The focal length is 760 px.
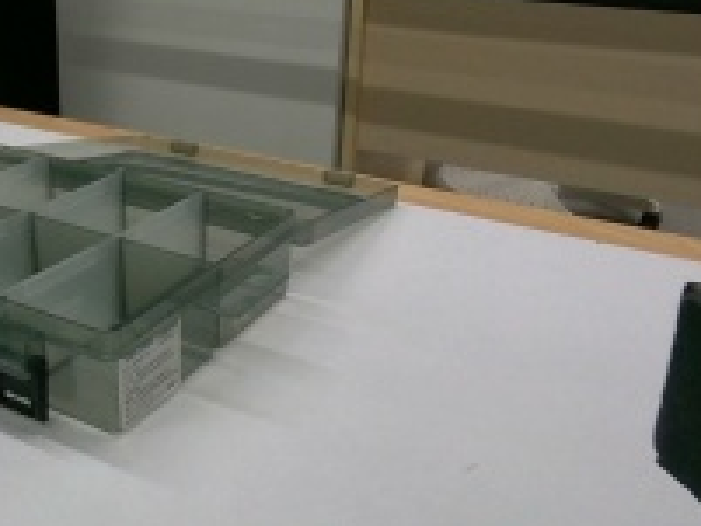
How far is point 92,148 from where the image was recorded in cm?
49.7

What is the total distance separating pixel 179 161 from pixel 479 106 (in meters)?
1.032

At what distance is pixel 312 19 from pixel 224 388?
129.1cm

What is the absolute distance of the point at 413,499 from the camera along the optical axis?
233 millimetres

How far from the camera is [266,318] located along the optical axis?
0.327 m

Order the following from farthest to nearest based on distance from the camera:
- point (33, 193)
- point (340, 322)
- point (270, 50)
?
point (270, 50), point (33, 193), point (340, 322)

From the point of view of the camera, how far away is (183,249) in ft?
1.112

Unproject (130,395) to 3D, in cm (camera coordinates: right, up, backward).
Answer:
(-7.2, -4.3, -24.1)

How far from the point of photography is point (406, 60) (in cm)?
145.1

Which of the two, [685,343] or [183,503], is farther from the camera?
[183,503]

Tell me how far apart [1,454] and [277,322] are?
12.9cm

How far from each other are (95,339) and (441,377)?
13.5cm

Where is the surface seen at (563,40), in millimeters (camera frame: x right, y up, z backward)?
(354, 377, -1334)

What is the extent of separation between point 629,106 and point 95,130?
99.2 cm

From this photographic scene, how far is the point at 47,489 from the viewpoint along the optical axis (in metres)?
0.219

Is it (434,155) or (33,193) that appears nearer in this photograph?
(33,193)

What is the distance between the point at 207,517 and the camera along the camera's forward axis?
21.6cm

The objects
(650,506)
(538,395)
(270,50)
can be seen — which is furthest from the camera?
(270,50)

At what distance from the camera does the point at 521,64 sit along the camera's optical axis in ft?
4.516

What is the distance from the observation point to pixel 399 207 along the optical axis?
464 mm

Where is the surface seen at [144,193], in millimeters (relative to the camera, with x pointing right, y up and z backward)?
(-101, 34, -362)

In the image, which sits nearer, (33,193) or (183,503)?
(183,503)

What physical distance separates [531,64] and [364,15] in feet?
1.054
